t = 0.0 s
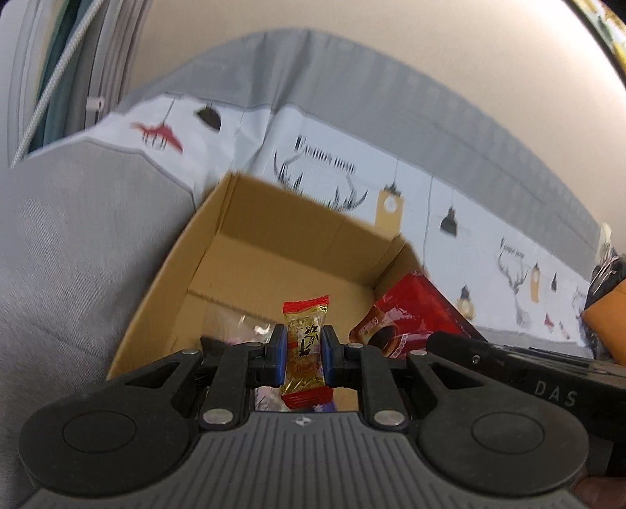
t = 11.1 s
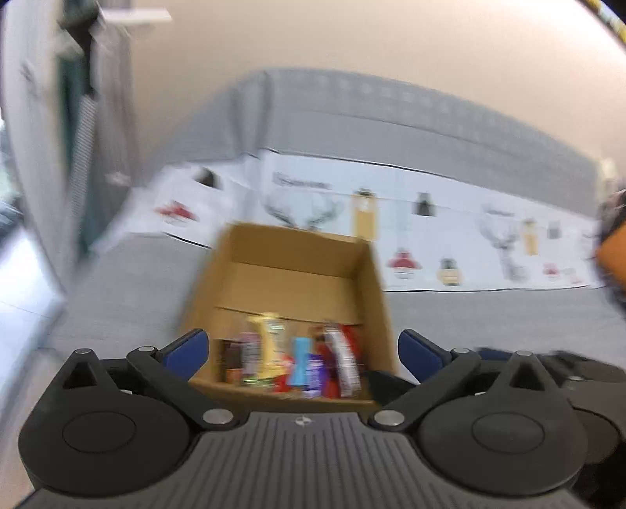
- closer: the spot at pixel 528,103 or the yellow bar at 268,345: The yellow bar at 268,345
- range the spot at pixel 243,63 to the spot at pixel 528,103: 1.022m
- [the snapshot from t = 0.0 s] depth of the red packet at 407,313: 0.195m
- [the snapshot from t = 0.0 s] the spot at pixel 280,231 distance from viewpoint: 0.418m
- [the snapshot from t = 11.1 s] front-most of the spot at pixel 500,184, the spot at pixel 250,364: The spot at pixel 250,364
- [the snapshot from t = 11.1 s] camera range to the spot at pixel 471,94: 0.746m
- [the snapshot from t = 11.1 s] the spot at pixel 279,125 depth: 0.669m
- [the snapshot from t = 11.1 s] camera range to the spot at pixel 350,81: 0.681m
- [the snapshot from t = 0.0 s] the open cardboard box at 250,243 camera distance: 0.427m
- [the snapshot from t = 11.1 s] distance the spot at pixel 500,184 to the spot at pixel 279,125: 0.692m
